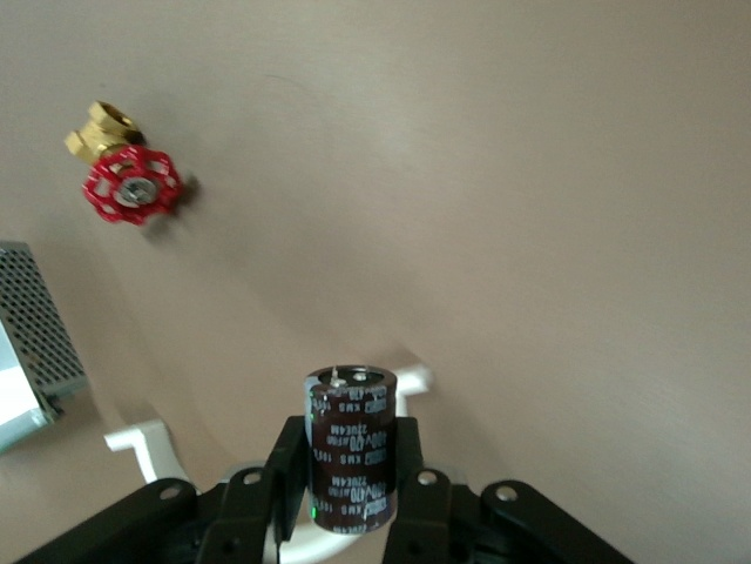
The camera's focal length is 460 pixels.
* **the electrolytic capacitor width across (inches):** 1.0
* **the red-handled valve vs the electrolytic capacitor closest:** electrolytic capacitor
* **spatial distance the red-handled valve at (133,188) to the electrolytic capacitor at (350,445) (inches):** 8.0
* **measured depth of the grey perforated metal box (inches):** 11.3
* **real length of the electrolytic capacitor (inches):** 2.0
